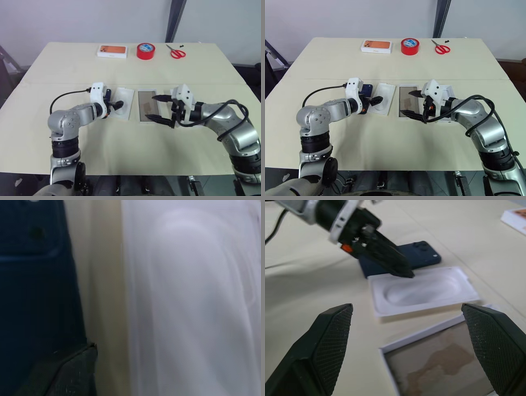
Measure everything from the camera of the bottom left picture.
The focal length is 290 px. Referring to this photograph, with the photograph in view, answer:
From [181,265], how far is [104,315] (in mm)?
55

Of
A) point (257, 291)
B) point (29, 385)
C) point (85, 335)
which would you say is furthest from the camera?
point (257, 291)

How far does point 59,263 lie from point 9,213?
0.031 m

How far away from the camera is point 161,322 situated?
143mm

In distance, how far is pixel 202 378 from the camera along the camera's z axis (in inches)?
5.33

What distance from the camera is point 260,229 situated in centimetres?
19.1

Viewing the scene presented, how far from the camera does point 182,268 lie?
16.2 centimetres

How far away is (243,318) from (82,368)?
0.106 meters

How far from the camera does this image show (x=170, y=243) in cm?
16.7

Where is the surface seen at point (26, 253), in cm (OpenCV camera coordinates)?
(-4.4, -1.9, 13.5)

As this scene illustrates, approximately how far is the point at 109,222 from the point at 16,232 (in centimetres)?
4.7

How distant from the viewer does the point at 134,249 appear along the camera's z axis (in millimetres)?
159

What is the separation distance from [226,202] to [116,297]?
0.108 m

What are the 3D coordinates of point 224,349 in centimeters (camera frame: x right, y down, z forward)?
(4.9, 2.7, 14.7)

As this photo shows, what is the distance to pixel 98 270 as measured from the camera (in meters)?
0.148

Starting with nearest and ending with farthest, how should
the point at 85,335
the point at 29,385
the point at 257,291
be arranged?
the point at 29,385 < the point at 85,335 < the point at 257,291

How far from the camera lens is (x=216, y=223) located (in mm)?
183

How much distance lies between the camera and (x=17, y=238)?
0.136 m

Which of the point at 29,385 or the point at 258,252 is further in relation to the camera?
the point at 258,252

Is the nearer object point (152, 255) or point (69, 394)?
point (69, 394)

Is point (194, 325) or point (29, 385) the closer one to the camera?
point (29, 385)

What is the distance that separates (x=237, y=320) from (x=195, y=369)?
0.042 metres

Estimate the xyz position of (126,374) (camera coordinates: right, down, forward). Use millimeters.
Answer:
(-2, 33, 126)
